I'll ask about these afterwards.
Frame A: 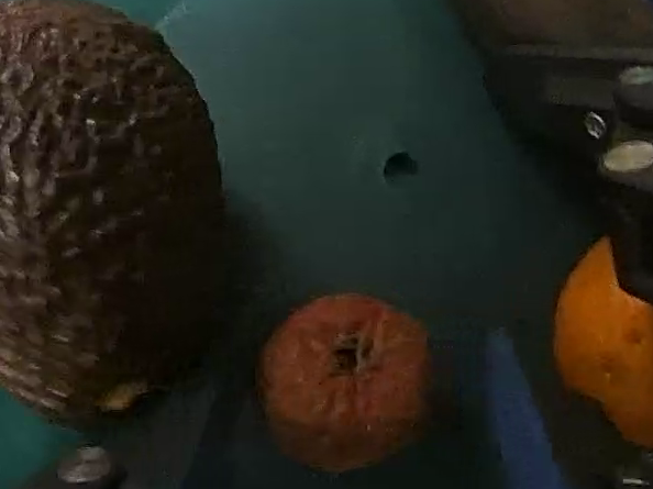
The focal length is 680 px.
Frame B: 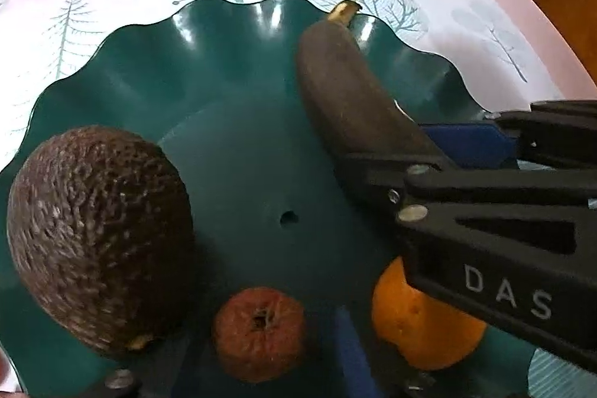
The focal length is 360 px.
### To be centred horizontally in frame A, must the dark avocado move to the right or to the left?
Right.

